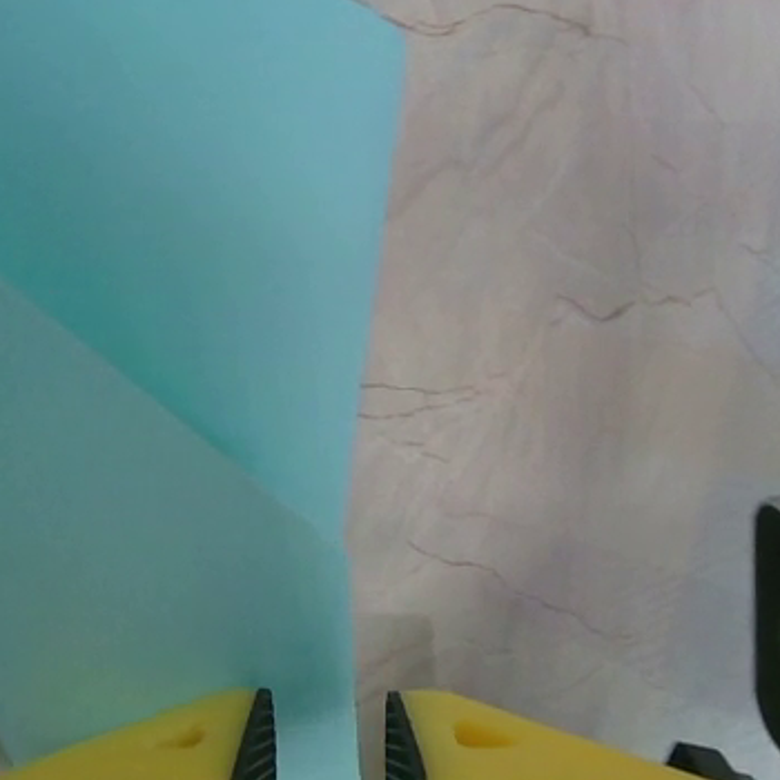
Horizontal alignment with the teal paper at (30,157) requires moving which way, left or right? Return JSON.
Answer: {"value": "left"}
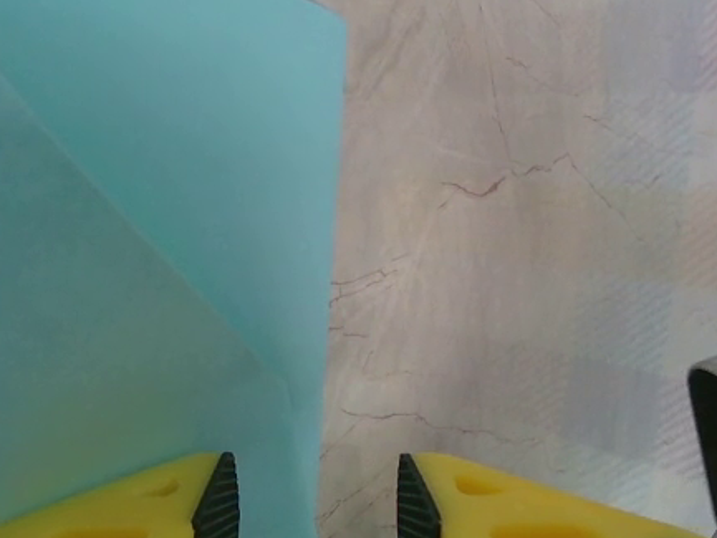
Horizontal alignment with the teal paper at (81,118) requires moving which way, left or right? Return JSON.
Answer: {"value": "left"}
